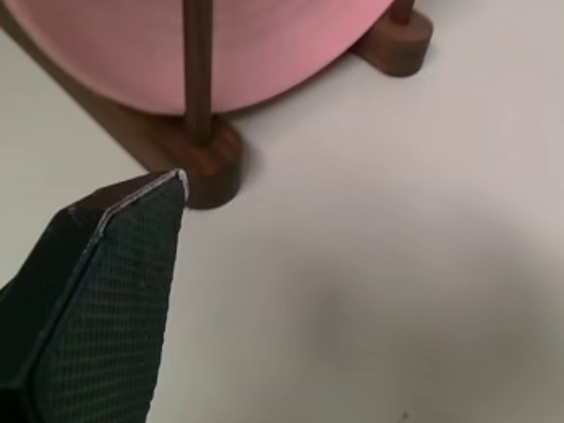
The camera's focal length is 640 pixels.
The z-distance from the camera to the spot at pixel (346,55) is 25.5 cm.
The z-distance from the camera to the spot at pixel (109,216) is 7.9 cm.
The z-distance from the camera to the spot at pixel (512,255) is 19.3 cm.
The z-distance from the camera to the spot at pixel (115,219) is 7.8 cm.
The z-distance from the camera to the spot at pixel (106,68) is 17.4 cm.
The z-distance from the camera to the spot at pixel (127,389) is 8.1 cm.
